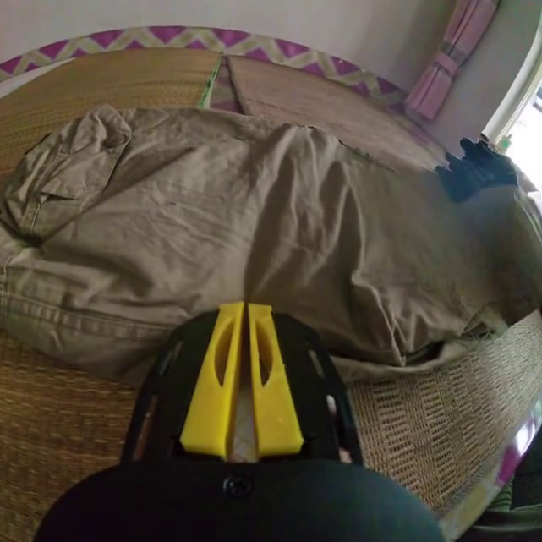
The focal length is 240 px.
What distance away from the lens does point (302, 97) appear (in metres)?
0.697

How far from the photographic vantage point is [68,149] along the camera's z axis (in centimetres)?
18.0

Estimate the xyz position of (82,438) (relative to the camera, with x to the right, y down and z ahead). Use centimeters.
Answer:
(-11.5, 10.0, 9.2)

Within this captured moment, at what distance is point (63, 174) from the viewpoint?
6.40 inches

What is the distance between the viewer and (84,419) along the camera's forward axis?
0.100 m

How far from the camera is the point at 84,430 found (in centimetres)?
9.6

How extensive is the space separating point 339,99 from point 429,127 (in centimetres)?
109.6

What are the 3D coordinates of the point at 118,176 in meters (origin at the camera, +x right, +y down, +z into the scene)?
(-0.140, -0.095, 0.189)

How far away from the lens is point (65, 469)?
0.244 ft

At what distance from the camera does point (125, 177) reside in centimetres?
18.9

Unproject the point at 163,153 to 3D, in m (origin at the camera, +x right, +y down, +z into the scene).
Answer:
(-0.105, -0.122, 0.213)

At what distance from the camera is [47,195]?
0.149m

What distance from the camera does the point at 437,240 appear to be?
33.0cm
